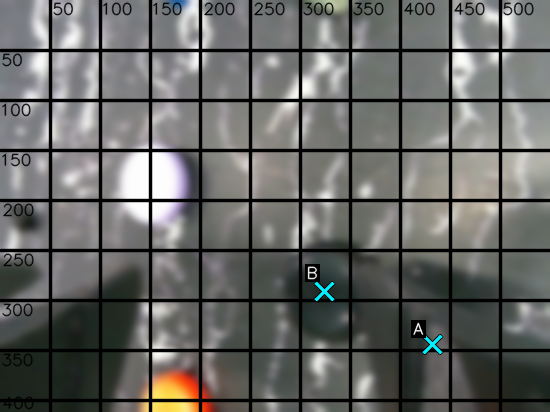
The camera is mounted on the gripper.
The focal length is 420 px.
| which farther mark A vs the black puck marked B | the black puck marked B |
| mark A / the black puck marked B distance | 10.7 centimeters |
